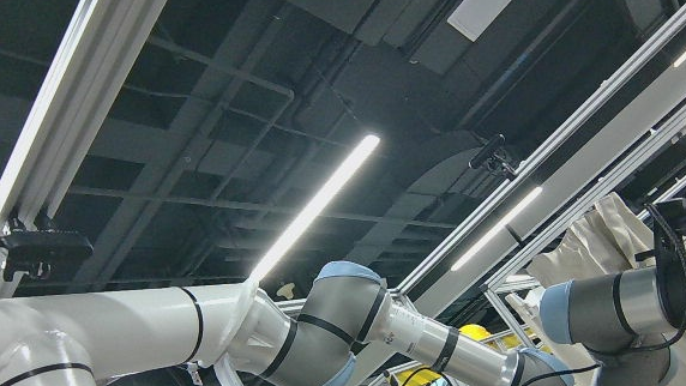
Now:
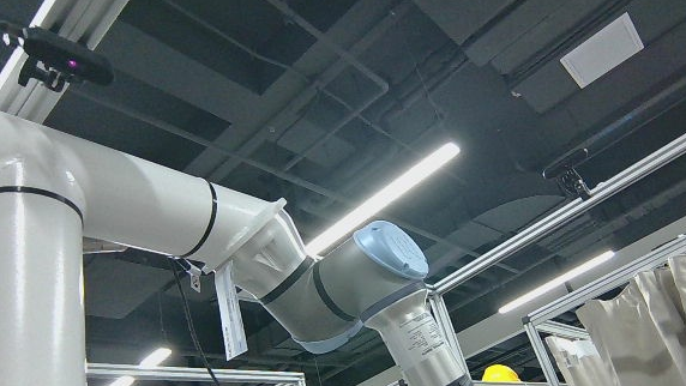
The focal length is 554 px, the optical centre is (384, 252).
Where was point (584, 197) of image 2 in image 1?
[511, 177]
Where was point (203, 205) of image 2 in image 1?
[187, 312]
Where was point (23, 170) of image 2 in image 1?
[30, 353]
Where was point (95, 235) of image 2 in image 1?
[102, 377]
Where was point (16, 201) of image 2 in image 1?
[35, 385]
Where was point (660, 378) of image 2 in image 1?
hidden
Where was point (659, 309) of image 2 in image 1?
[598, 251]
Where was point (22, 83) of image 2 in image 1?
[7, 278]
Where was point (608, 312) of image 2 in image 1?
[554, 261]
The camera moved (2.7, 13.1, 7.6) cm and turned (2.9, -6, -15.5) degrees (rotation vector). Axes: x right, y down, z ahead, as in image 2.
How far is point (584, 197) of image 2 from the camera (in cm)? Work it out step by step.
Same point in image 1: (511, 177)
Lens distortion: small
With the camera's turn undone = (511, 177) rotated by (-2.9, 6, 15.5) degrees = (585, 249)
Parallax in y = 249 - 197 = 52 px
Pixels from centre = 249 - 252 = -3 px
Depth = (focal length × move down - pixels from centre × move ahead) / parallax = (554 × 13.1 - (-3) × 7.6) / 52 = (7257.4 - (-22.8)) / 52 = 7280.2 / 52 = 140.0 cm
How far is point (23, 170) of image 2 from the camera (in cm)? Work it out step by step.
Same point in image 1: (30, 353)
Lens distortion: small
With the camera's turn undone = (30, 353) rotated by (-2.9, 6, 15.5) degrees = (88, 289)
Parallax in y = 289 - 170 = 119 px
Pixels from centre = 289 - 252 = 37 px
Depth = (focal length × move down - pixels from centre × move ahead) / parallax = (554 × 13.1 - 37 × 7.6) / 119 = (7257.4 - 281.2) / 119 = 6976.2 / 119 = 58.6 cm
